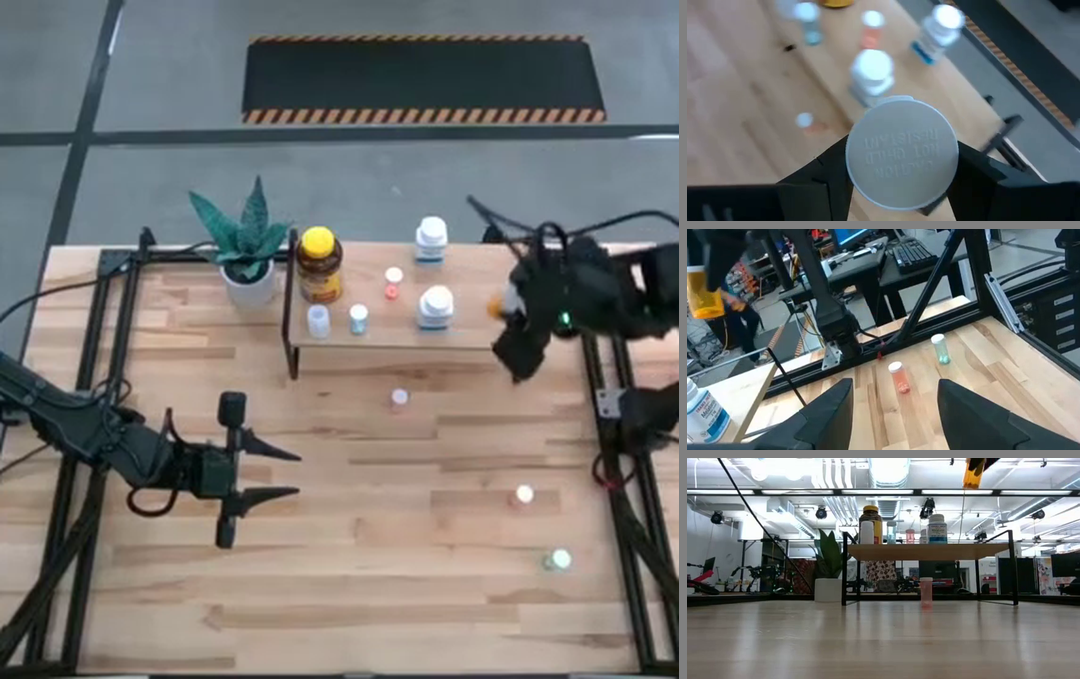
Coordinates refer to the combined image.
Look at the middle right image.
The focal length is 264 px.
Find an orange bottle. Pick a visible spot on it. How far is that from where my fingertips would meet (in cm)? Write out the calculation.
Where the fingertips would meet: at (896, 389), depth ≈ 11.0 cm
Orange bottle: at (702, 291), depth ≈ 33.1 cm
Forward = object depth − fingertip depth = 33.1 − 11.0 = 22.1 cm
Right of the fingertips ≈ -22.6 cm
Down from the fingertips ≈ -8.6 cm
Total distance = √(forward² + right² + down²) = √(22.1² + (-22.6)² + (-8.6)²) = 32.8 cm
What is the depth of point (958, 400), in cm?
8.5
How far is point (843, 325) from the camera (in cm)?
61.7
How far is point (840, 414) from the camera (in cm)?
8.1
